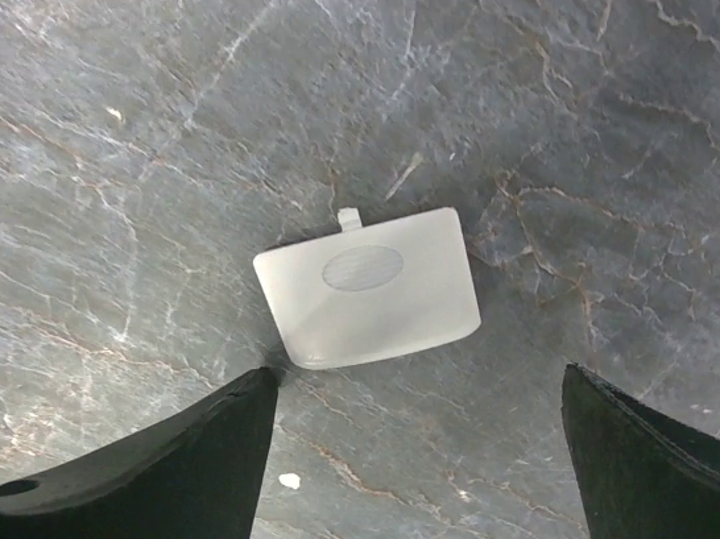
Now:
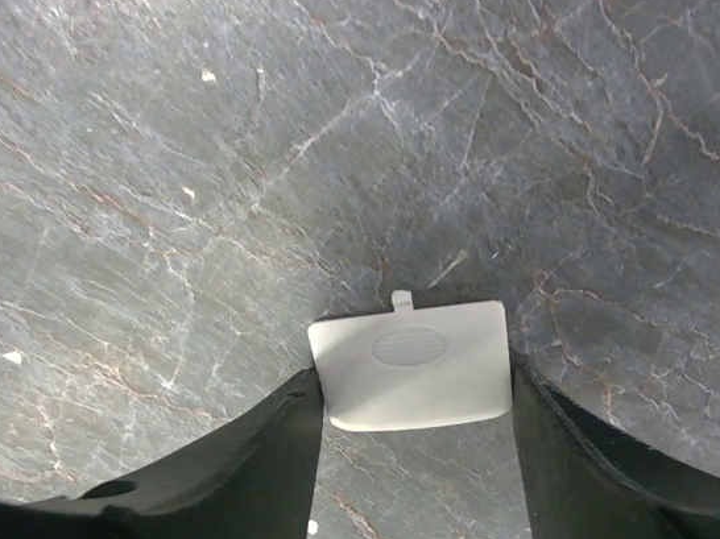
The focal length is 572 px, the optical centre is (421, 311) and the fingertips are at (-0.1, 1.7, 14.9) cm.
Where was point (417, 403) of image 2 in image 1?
[381, 330]
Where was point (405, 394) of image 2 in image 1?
[367, 322]
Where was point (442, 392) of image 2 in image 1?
[405, 315]
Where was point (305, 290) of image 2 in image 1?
[254, 215]
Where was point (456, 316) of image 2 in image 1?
[409, 230]
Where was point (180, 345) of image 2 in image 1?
[127, 291]
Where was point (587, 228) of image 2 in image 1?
[546, 117]
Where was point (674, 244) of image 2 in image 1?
[640, 127]
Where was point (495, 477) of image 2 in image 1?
[478, 407]
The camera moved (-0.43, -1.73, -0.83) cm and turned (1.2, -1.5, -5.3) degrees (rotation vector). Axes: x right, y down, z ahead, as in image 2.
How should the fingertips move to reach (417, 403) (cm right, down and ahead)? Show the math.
Same point in image 1: (381, 330)
Lens distortion: small
Without the rotation = (381, 330) rotated by (-1.2, 1.5, 5.3) degrees = (394, 339)
Parallax in y = 339 − 403 = -64 px
Pixels from centre = 339 − 311 = 28 px
Depth = (focal length × move down − pixels from centre × move ahead) / parallax = (572 × (-1.73) − 28 × (-0.83)) / (-64) = (-989.56 − (-23.24)) / (-64) = -966.32 / (-64) = 15.1 cm
Right of the camera = (x − centre x) × depth / focal length = (417 − 421) × 15.1 / 572 = -0.1 cm
Down from the camera = (y − centre y) × depth / focal length = (403 − 311) × 15.1 / 572 = 2.4 cm
From the fingertips = (right, down, depth) − fingertips = (-0.1, 2.4, 15.1) − (-0.1, 1.7, 14.9) = (0.0, 0.7, 0.2) cm
Would closing now pinch that exact spot? yes
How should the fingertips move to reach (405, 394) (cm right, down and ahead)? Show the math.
Same point in image 1: (367, 322)
Lens distortion: small
Without the rotation = (367, 322) rotated by (-1.2, 1.5, 5.3) degrees = (381, 330)
Parallax in y = 330 − 394 = -64 px
Pixels from centre = 330 − 311 = 19 px
Depth = (focal length × move down − pixels from centre × move ahead) / parallax = (572 × (-1.73) − 19 × (-0.83)) / (-64) = (-989.56 − (-15.77)) / (-64) = -973.79 / (-64) = 15.2 cm
Right of the camera = (x − centre x) × depth / focal length = (405 − 421) × 15.2 / 572 = -0.4 cm
Down from the camera = (y − centre y) × depth / focal length = (394 − 311) × 15.2 / 572 = 2.2 cm
From the fingertips = (right, down, depth) − fingertips = (-0.4, 2.2, 15.2) − (-0.1, 1.7, 14.9) = (-0.3, 0.5, 0.3) cm
Would closing now pinch that exact spot? yes
